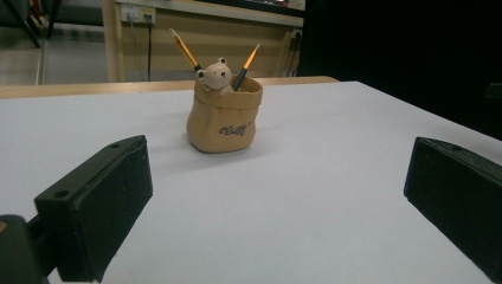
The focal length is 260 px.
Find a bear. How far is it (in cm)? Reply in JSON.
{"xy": [214, 77], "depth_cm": 25.0}
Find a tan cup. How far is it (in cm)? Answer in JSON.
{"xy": [220, 123], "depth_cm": 28.0}
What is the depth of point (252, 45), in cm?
184.0
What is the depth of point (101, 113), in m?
0.334
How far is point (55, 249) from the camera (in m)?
0.057
